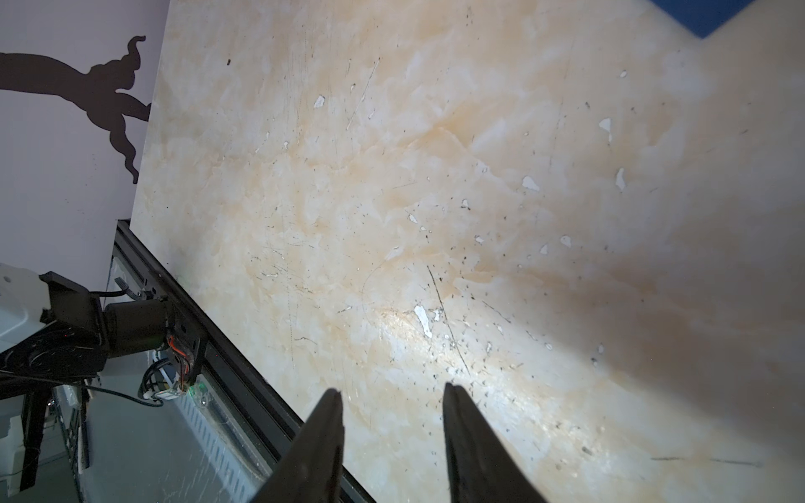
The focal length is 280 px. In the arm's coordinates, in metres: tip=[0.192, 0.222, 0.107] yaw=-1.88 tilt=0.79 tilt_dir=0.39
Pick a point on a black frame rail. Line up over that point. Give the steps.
Black frame rail: at (244, 374)
Going straight down, the gripper lands at: (479, 345)
Error right in the picture ≈ -0.253 m
Error up in the picture ≈ -0.059 m
Picture right, in the arm's axes = (cos(yaw), sin(yaw)) = (cos(-1.88), sin(-1.88)) = (-0.304, -0.953)
Picture up, in the arm's axes = (-sin(yaw), cos(yaw)) = (0.953, -0.304)
Move = error right * picture right + error up * picture up = -0.253 * (-0.304, -0.953) + (-0.059) * (0.953, -0.304) = (0.021, 0.259) m
New position = tip + move = (0.192, 0.222) + (0.021, 0.259) = (0.213, 0.481) m
Length of the move = sqrt(0.021^2 + 0.259^2) = 0.260 m
Lined up before moving (within 0.02 m)? 0.260 >= 0.02, so no
